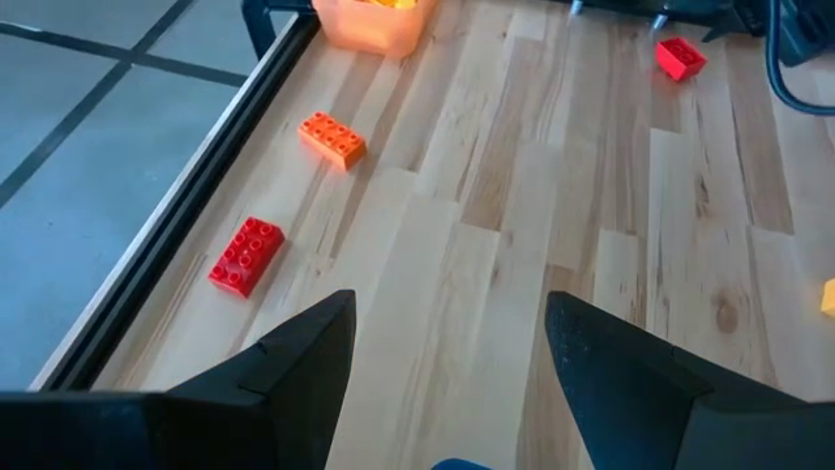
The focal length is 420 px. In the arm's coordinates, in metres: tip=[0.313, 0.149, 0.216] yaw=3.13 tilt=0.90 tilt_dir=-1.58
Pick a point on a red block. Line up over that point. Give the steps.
Red block: at (236, 273)
Spot straight below the gripper: (439, 429)
Offset right in the picture ≈ -0.160 m
Offset up in the picture ≈ 0.114 m
Picture right, in the arm's axes = (cos(yaw), sin(yaw)) = (cos(3.13), sin(3.13)) = (-1.000, 0.012)
Picture up, in the arm's axes = (-sin(yaw), cos(yaw)) = (-0.012, -1.000)
Move = offset right · picture right + offset up · picture up = -0.160 · (-1.000, 0.012) + 0.114 · (-0.012, -1.000) = (0.159, -0.116) m
New position = tip + move = (0.313, 0.149) + (0.159, -0.116) = (0.472, 0.033) m
Distance to move = √(0.159² + (-0.116)²) = 0.197 m
Already lined up (within 0.02 m)? 0.197 ≥ 0.02, so no
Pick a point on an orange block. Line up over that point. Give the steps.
Orange block: at (329, 136)
Spot straight below the gripper: (439, 429)
Offset right in the picture ≈ -0.100 m
Offset up in the picture ≈ 0.259 m
Picture right, in the arm's axes = (cos(yaw), sin(yaw)) = (cos(3.13), sin(3.13)) = (-1.000, 0.012)
Picture up, in the arm's axes = (-sin(yaw), cos(yaw)) = (-0.012, -1.000)
Move = offset right · picture right + offset up · picture up = -0.100 · (-1.000, 0.012) + 0.259 · (-0.012, -1.000) = (0.097, -0.260) m
New position = tip + move = (0.313, 0.149) + (0.097, -0.260) = (0.410, -0.111) m
Distance to move = √(0.097² + (-0.260)²) = 0.278 m
Already lined up (within 0.02 m)? 0.278 ≥ 0.02, so no
